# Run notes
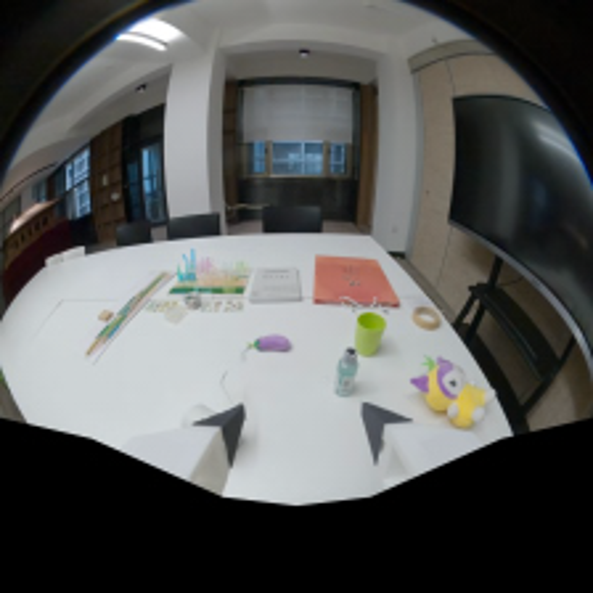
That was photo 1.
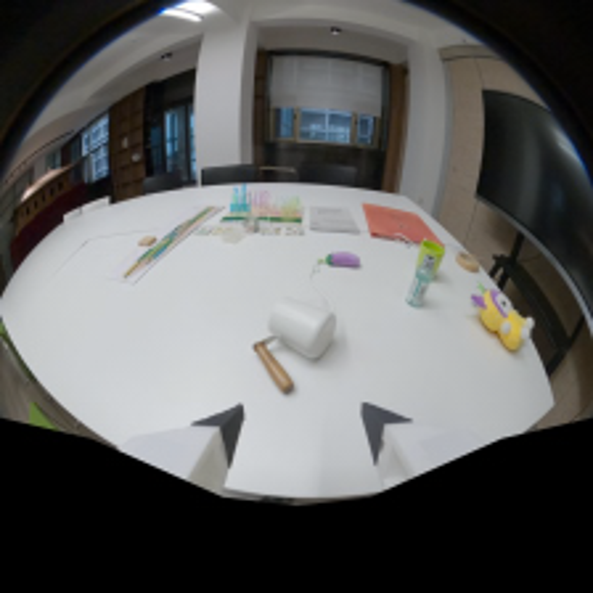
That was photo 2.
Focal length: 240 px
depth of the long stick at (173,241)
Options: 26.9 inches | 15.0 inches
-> 26.9 inches
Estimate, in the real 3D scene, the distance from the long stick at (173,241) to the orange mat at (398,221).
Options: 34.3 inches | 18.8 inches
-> 34.3 inches
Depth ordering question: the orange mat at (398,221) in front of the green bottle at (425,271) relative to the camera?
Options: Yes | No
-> No
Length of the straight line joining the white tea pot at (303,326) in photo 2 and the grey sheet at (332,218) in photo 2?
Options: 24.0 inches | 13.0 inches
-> 24.0 inches
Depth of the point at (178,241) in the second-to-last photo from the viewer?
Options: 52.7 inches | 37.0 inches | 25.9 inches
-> 52.7 inches
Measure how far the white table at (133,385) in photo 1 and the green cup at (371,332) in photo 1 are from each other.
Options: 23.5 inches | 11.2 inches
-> 23.5 inches
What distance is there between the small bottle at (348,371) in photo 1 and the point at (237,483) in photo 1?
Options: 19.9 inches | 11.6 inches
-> 11.6 inches
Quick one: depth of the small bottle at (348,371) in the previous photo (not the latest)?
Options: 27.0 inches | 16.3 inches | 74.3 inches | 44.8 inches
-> 16.3 inches
